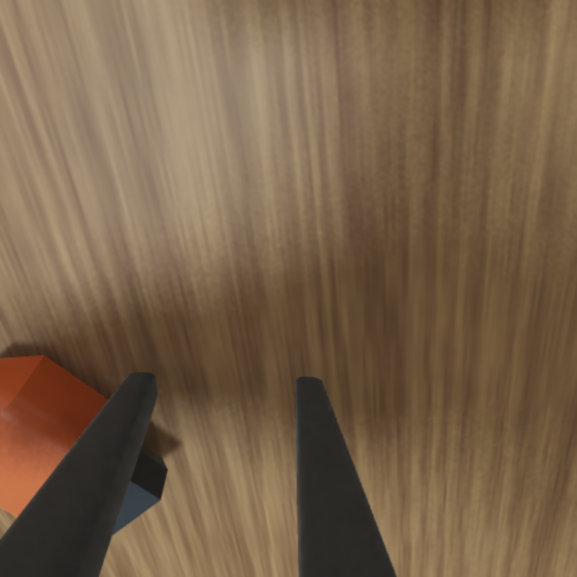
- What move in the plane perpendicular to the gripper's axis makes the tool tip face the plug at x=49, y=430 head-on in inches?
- Left: 1.2 inches, down: 0.0 inches.
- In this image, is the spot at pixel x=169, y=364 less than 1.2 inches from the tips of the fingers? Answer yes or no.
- Yes.
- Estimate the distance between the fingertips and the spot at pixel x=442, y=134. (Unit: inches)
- 2.4 inches.
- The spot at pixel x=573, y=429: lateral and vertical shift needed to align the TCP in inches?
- Right: 3.1 inches, down: 0.7 inches.
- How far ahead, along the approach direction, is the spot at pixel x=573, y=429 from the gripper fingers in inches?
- 0.3 inches.
